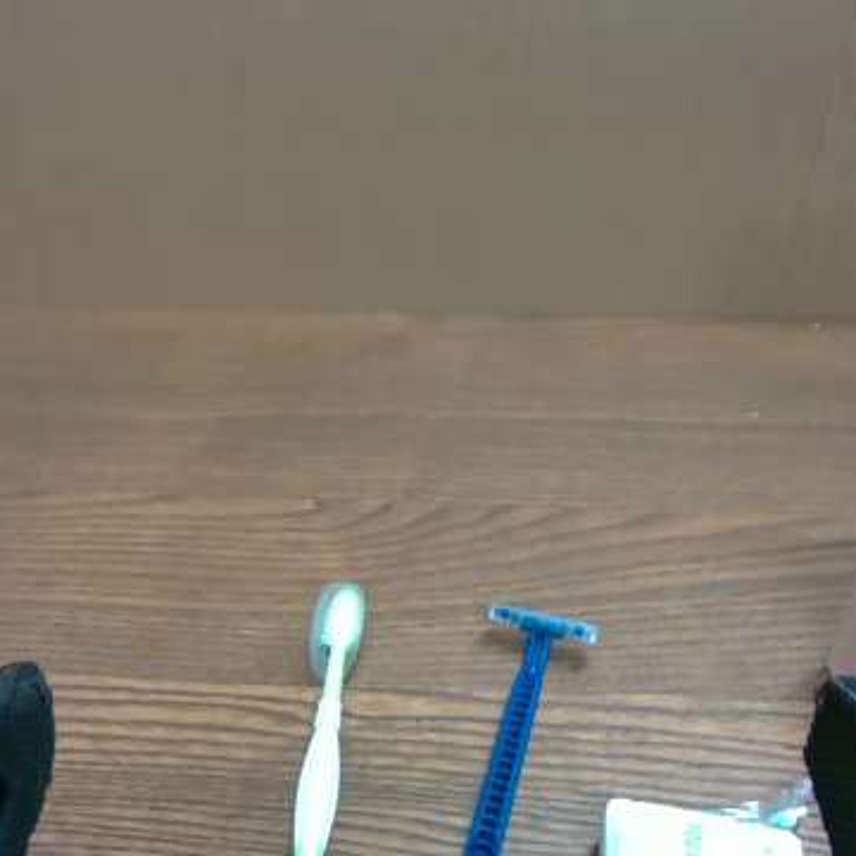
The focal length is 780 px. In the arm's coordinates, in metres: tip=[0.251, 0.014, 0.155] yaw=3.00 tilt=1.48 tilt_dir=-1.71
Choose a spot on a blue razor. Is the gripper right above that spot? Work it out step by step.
Blue razor: pixel (548, 628)
Going straight down, the gripper lands: below the image
Error right in the image: about 0.047 m
Error up in the image: about 0.159 m
Image right, in the arm's axes = (cos(yaw), sin(yaw)) = (cos(3.00), sin(3.00)) = (-0.990, 0.141)
Image up, in the arm's axes = (-sin(yaw), cos(yaw)) = (-0.141, -0.990)
Move = error right * image right + error up * image up = 0.047 * (-0.990, 0.141) + 0.159 * (-0.141, -0.990) = (-0.069, -0.151) m
Goal = tip + move = (0.251, 0.014) + (-0.069, -0.151) = (0.182, -0.137) m
Distance to move = sqrt((-0.069)^2 + (-0.151)^2) = 0.166 m
Lined up (within 0.02 m)? 0.166 >= 0.02, so no
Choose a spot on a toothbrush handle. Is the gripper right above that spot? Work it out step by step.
Toothbrush handle: pixel (322, 762)
Going straight down, the gripper lands: below the image
Error right in the image: about -0.035 m
Error up in the image: about 0.098 m
Image right, in the arm's axes = (cos(yaw), sin(yaw)) = (cos(3.00), sin(3.00)) = (-0.990, 0.141)
Image up, in the arm's axes = (-sin(yaw), cos(yaw)) = (-0.141, -0.990)
Move = error right * image right + error up * image up = -0.035 * (-0.990, 0.141) + 0.098 * (-0.141, -0.990) = (0.021, -0.102) m
Goal = tip + move = (0.251, 0.014) + (0.021, -0.102) = (0.272, -0.088) m
Distance to move = sqrt(0.021^2 + (-0.102)^2) = 0.104 m
Lined up (within 0.02 m)? 0.104 >= 0.02, so no
